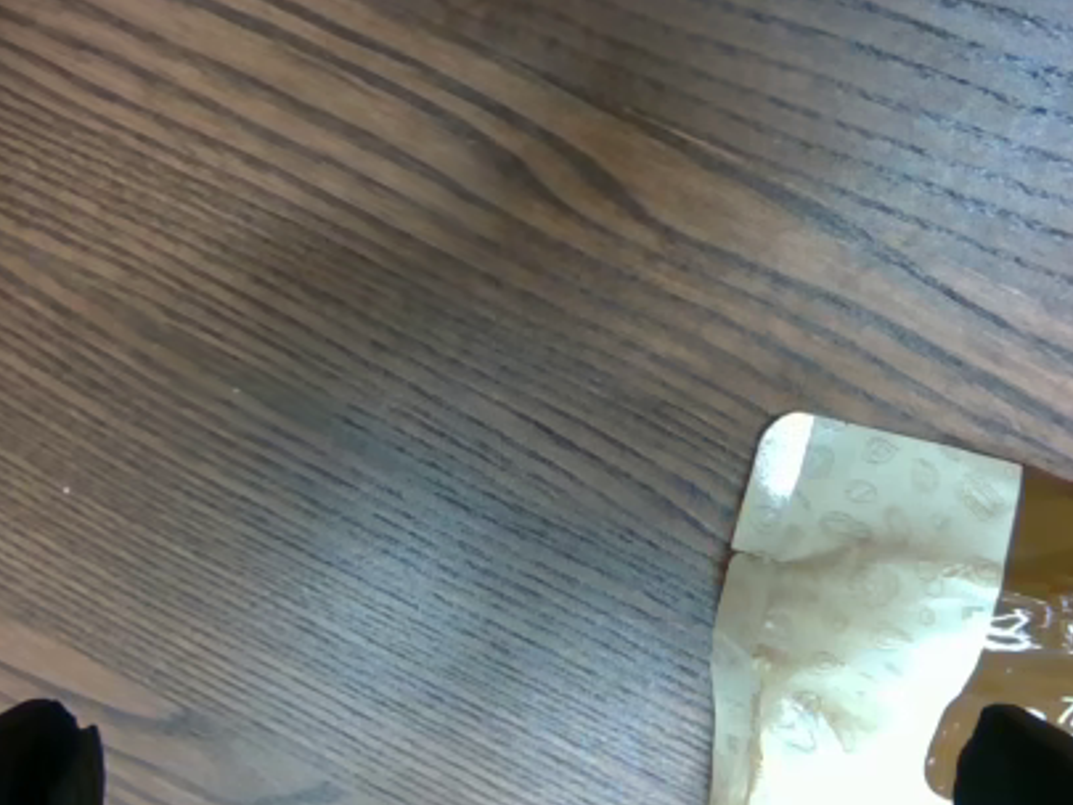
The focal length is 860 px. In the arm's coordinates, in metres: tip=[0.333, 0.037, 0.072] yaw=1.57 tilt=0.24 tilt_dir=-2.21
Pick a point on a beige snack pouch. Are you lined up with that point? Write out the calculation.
Beige snack pouch: pixel (952, 583)
Going straight down, the gripper lands at: (573, 494)
Error right in the picture ≈ 0.071 m
Error up in the picture ≈ -0.010 m
Picture right, in the arm's axes = (cos(yaw), sin(yaw)) = (cos(1.57), sin(1.57)) = (0.001, 1.000)
Picture up, in the arm's axes = (-sin(yaw), cos(yaw)) = (-1.000, 0.001)
Move = error right × picture right + error up × picture up = 0.071 × (0.001, 1.000) + (-0.010) × (-1.000, 0.001) = (0.010, 0.071) m
New position = tip + move = (0.333, 0.037) + (0.010, 0.071) = (0.343, 0.108) m
Length of the move = √(0.010² + 0.071²) = 0.072 m
Lined up (within 0.02 m)? 0.072 ≥ 0.02, so no
